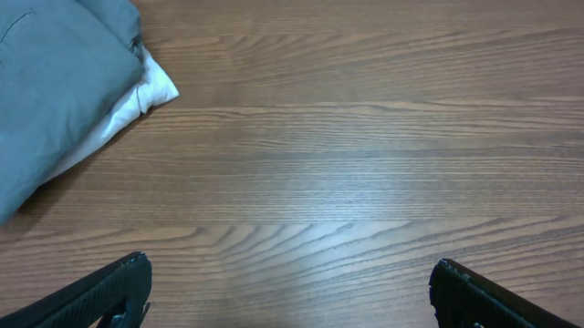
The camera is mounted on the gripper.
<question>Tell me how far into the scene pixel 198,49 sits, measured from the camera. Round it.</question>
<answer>Approximately 44 centimeters.</answer>
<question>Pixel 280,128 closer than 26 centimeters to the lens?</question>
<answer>No</answer>
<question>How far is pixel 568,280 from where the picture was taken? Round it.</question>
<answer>About 33 centimeters from the camera.</answer>
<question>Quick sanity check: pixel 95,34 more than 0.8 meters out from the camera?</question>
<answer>No</answer>
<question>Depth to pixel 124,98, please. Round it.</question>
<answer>Somewhere near 36 centimeters.</answer>
